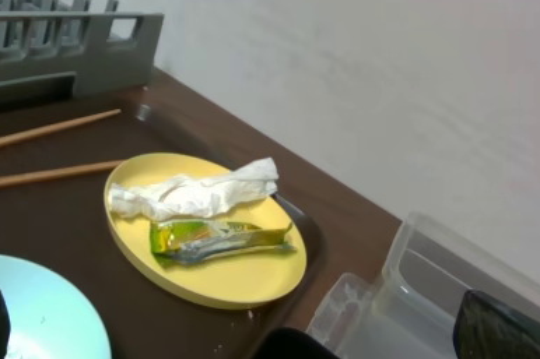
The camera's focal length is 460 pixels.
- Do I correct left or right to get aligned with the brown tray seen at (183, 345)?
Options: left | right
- left
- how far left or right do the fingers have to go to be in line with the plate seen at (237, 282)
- Right by 0.008m
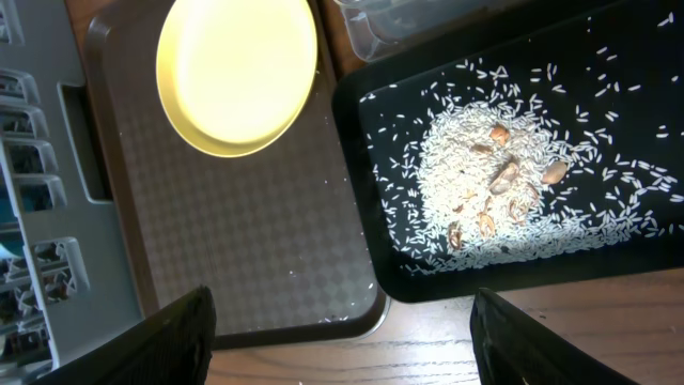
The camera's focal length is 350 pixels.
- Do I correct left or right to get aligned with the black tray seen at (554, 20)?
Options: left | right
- right
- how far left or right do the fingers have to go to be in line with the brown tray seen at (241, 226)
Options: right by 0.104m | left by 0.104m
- left by 0.104m
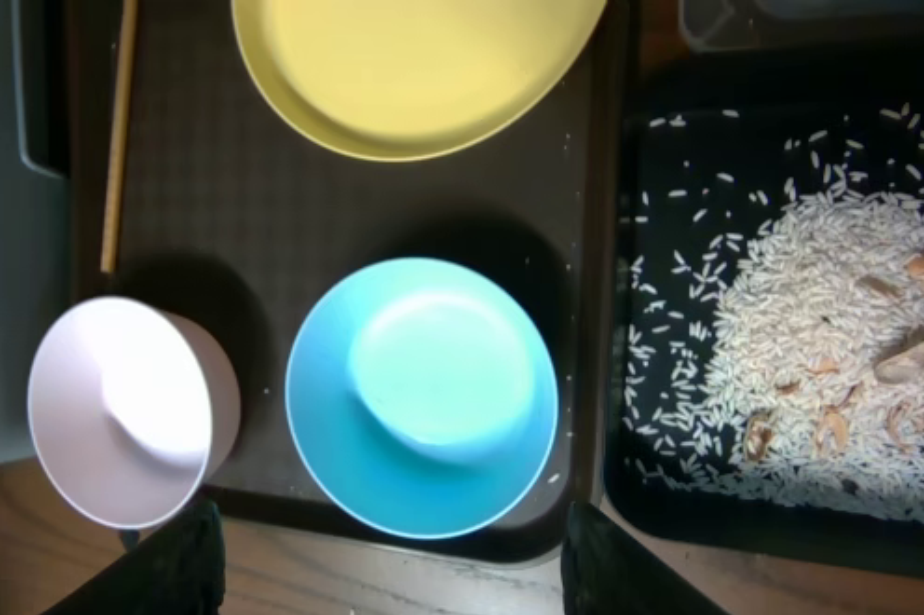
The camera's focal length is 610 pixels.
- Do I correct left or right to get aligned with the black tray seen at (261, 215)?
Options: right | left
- left
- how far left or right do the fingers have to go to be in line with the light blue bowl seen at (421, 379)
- Right by 0.017m
